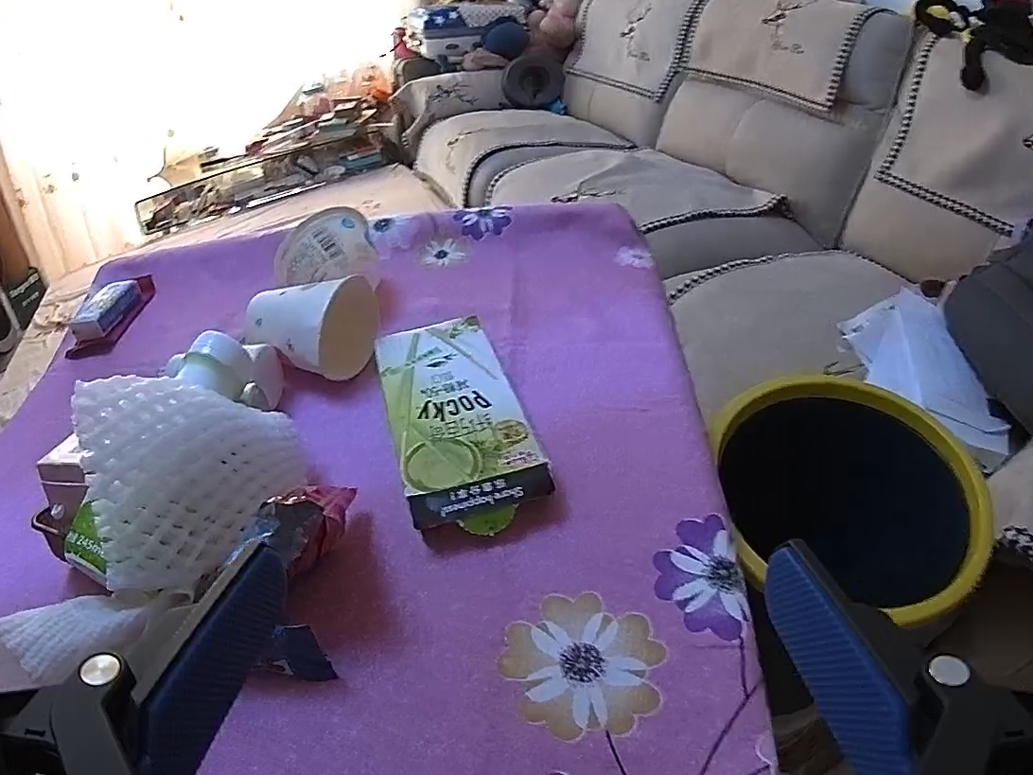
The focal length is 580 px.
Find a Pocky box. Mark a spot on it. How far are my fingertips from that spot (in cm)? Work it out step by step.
Where the fingertips would meet: at (529, 545), depth ≈ 12.9 cm
Pocky box: at (461, 421), depth ≈ 33.2 cm
Forward = object depth - fingertip depth = 33.2 - 12.9 = 20.3 cm
Right of the fingertips ≈ -3.8 cm
Down from the fingertips ≈ -1.6 cm
Total distance = sqrt(forward^2 + right^2 + down^2) = sqrt(20.3^2 + (-3.8)^2 + (-1.6)^2) = 20.7 cm
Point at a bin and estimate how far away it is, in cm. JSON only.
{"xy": [849, 495], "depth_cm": 46.7}
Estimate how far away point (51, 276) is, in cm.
226.1
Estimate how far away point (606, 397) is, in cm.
37.2
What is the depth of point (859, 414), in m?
0.431
